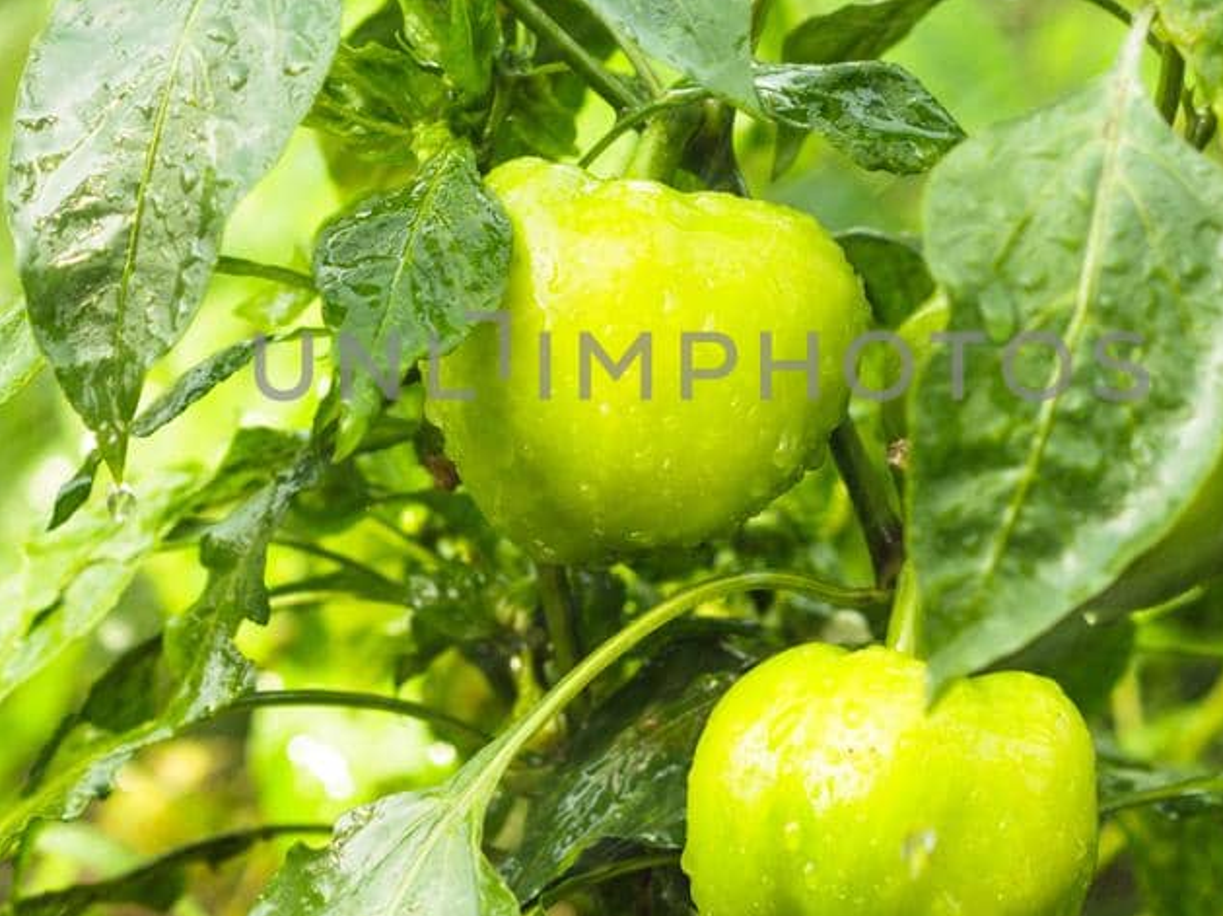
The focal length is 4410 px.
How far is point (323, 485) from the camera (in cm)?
88.8
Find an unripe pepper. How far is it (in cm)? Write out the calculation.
Location: (665, 403)
Edge pixels: (469, 489), (829, 236)
Size in pixels = sqrt((829 - 469)^2 + (489 - 236)^2) = 440 px
True size: about 7.8 cm
Distance = focal length * true size / size in pixels = 4410 * 7.8 / 440 = 78.2 cm
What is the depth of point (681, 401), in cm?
77.6
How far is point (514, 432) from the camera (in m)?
0.788
